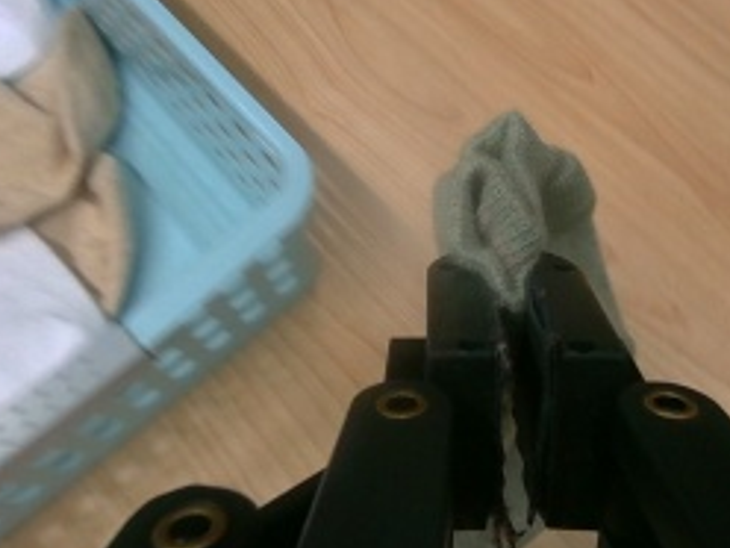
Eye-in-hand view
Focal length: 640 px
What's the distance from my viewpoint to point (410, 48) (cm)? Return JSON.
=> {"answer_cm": 30.1}
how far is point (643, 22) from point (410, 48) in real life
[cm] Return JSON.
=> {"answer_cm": 11.5}
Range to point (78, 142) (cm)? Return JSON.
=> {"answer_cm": 26.3}
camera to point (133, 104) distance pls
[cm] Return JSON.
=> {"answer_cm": 29.2}
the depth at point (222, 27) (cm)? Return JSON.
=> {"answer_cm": 31.1}
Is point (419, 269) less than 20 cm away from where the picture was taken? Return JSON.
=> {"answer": false}
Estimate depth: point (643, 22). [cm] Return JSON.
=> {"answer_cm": 29.9}
